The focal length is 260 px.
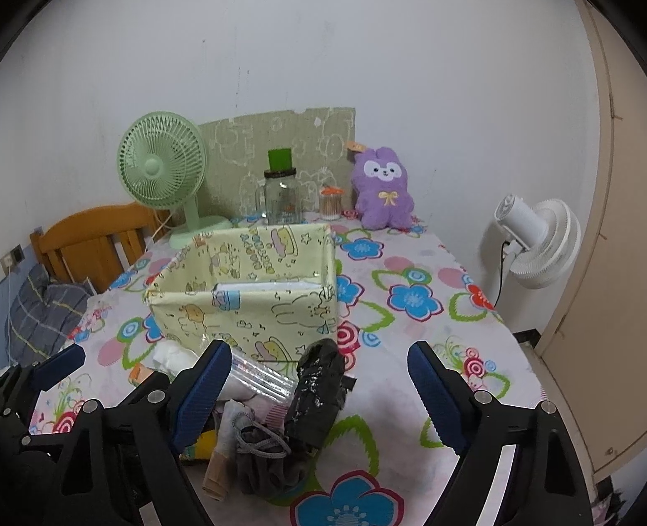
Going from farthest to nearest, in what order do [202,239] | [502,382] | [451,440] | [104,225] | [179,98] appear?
[104,225]
[179,98]
[202,239]
[502,382]
[451,440]

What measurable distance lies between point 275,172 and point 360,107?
0.946ft

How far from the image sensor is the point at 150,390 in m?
0.10

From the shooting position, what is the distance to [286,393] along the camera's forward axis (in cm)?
22.7

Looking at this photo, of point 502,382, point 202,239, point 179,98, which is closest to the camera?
point 502,382

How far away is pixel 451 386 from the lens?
0.07 m

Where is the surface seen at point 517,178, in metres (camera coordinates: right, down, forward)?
(0.644, -0.290, 0.635)

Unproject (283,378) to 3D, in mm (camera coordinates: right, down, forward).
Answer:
(-38, 110, 225)

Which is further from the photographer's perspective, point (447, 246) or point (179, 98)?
point (447, 246)

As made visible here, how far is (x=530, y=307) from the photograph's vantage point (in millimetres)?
916

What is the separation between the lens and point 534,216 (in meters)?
0.52

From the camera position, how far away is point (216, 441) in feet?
0.51

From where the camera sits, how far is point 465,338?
27.2cm

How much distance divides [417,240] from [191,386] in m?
0.51

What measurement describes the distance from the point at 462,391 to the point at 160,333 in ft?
1.20

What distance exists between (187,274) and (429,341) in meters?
0.31

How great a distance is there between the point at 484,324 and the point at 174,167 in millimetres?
584

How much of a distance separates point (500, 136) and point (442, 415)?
83.7 cm

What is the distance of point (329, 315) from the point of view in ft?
0.73

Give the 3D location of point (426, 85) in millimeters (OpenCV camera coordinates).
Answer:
(274, -477, 521)

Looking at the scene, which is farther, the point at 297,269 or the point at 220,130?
the point at 220,130

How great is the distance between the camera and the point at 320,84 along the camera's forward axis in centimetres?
53.0
